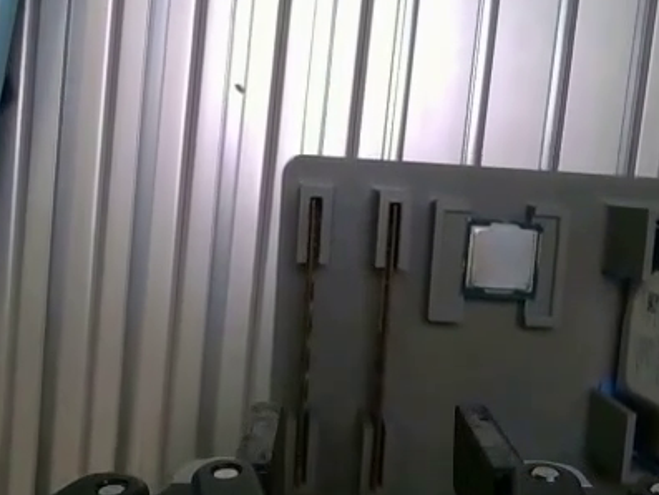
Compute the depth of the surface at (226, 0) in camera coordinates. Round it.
31cm
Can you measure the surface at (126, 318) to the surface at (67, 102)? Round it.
11cm
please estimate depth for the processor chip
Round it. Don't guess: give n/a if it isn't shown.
31cm
